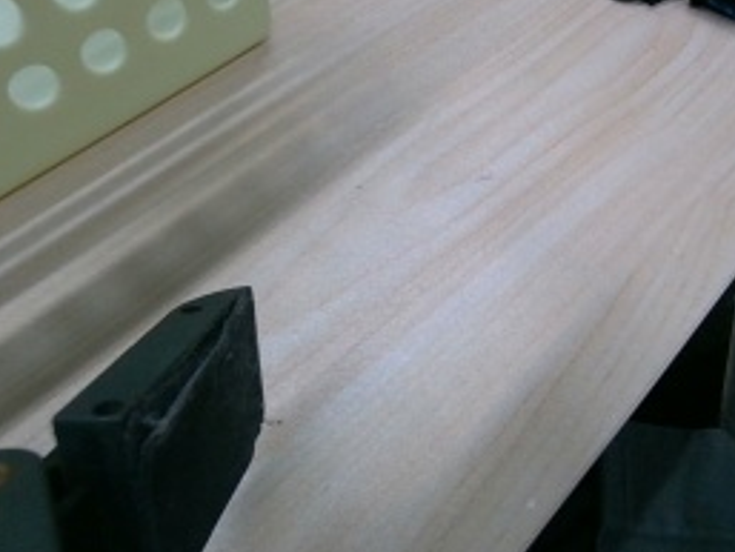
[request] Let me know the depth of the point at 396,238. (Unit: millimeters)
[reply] The depth of the point at 396,238 is 135 mm.
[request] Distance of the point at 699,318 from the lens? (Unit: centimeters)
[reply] In camera coordinates, the point at 699,318 has a depth of 13 cm.
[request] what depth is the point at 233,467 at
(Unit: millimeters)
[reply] The point at 233,467 is at a depth of 83 mm.
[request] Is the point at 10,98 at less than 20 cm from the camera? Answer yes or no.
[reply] Yes
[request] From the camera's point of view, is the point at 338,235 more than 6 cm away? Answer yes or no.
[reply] Yes
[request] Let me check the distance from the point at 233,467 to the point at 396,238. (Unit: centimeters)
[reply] Between the point at 233,467 and the point at 396,238, the distance is 7 cm.
